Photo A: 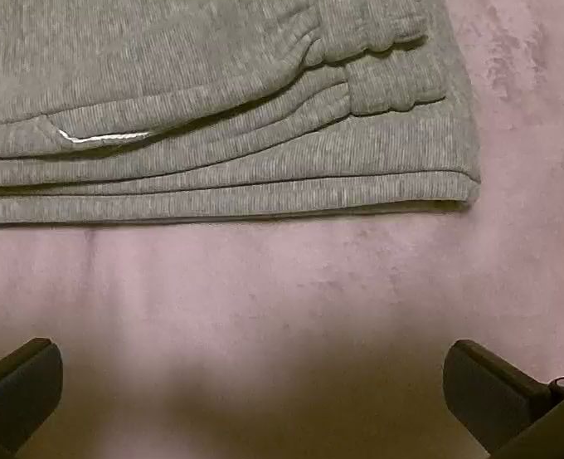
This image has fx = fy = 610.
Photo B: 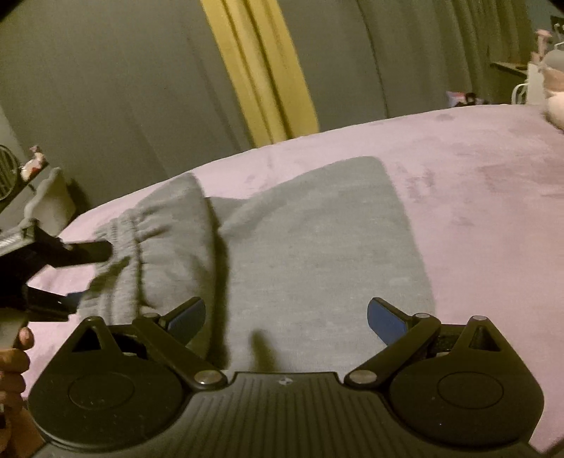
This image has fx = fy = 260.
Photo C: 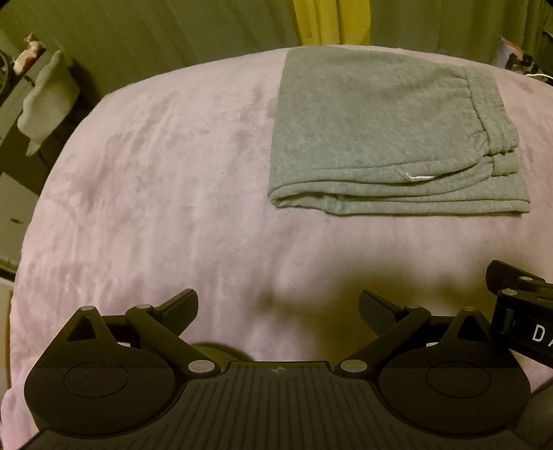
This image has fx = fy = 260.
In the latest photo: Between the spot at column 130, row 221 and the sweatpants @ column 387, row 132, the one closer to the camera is the sweatpants @ column 387, row 132.
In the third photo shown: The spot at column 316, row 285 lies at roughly 25 cm from the camera.
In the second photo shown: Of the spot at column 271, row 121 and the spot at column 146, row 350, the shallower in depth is the spot at column 146, row 350.
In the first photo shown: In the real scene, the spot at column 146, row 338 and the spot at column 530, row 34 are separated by 29 cm, point to point.
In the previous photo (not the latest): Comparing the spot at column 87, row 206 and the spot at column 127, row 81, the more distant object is the spot at column 87, row 206.
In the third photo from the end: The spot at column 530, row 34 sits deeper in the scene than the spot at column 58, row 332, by 8 cm.
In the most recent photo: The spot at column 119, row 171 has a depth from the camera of 37 cm.
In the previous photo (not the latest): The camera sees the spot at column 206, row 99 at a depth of 114 cm.
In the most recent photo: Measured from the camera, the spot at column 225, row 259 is 26 cm away.
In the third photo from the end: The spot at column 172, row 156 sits 28 cm from the camera.
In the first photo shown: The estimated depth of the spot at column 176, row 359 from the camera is 27 cm.
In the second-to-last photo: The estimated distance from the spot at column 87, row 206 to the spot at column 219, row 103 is 133 cm.
